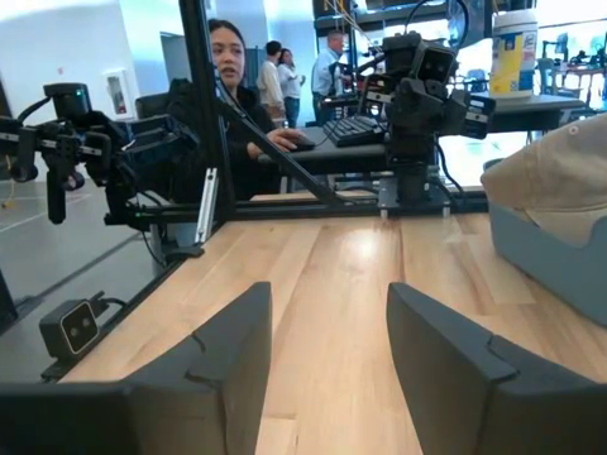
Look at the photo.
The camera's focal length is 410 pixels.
fingers to the tan hat how far
Answer: roughly 39.7 centimetres
